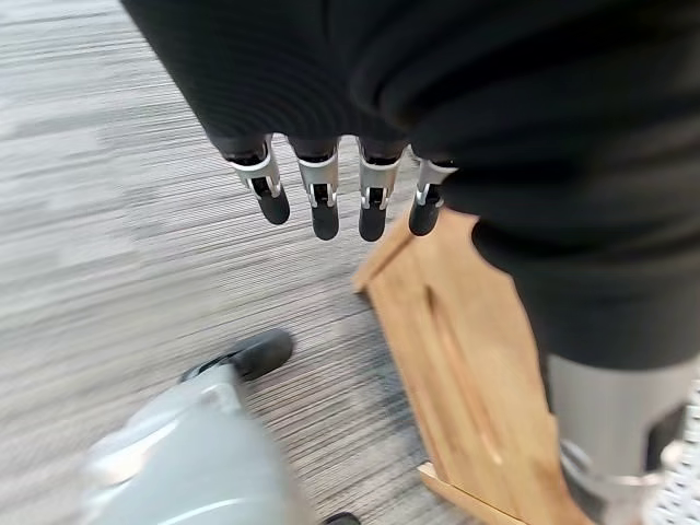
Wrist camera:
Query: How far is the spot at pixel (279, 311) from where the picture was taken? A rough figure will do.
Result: 60cm.
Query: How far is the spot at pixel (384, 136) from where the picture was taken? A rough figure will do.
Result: 8cm.
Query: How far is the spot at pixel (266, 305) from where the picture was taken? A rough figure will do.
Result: 60cm.
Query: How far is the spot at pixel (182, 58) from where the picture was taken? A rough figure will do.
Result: 6cm.
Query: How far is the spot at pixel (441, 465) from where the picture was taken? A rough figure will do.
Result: 52cm.
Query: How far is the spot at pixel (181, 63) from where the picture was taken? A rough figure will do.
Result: 6cm.
